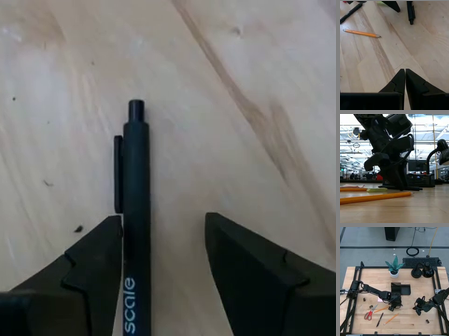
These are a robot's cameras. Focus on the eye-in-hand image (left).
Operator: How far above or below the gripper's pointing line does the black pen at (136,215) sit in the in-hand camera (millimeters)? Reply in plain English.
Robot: You need 9 mm up.
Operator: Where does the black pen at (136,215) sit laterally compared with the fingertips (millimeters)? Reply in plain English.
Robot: About 9 mm left, I think.
